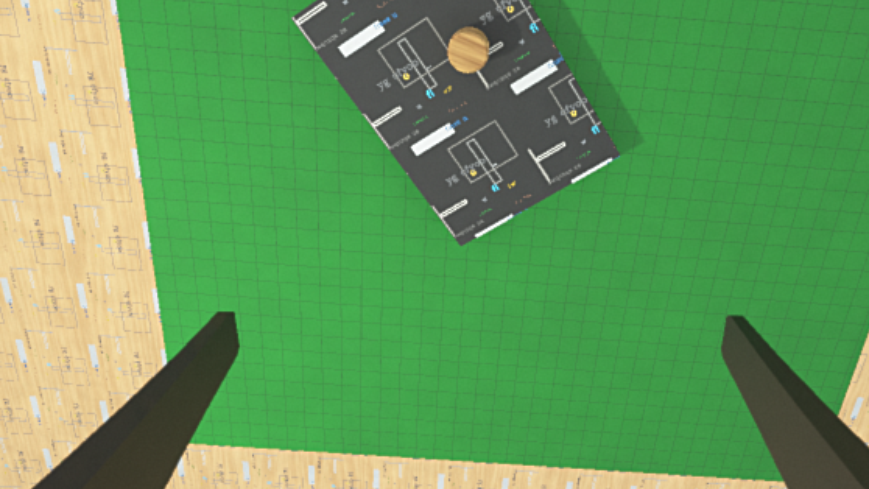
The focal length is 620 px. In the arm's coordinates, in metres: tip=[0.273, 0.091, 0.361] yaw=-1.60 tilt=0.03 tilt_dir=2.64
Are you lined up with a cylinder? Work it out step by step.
Cylinder: pixel (467, 50)
Spot straight below the gripper: (493, 52)
Offset right in the image ≈ -0.015 m
Offset up in the image ≈ 0.005 m
Image right, in the arm's axes = (cos(yaw), sin(yaw)) = (cos(-1.60), sin(-1.60)) = (-0.029, -1.000)
Image up, in the arm's axes = (-sin(yaw), cos(yaw)) = (1.000, -0.029)
Move = offset right × image right + offset up × image up = -0.015 × (-0.029, -1.000) + 0.005 × (1.000, -0.029) = (0.005, 0.015) m
New position = tip + move = (0.273, 0.091) + (0.005, 0.015) = (0.278, 0.106) m
Length of the move = √(0.005² + 0.015²) = 0.016 m
Lined up (within 0.02 m)? 0.016 < 0.02, so yes
